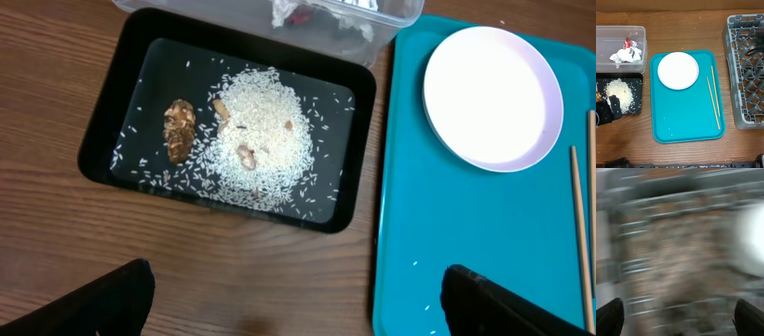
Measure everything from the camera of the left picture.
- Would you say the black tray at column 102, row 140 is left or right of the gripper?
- Hmm, left.
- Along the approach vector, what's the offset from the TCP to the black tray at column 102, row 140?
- Approximately 214 mm.
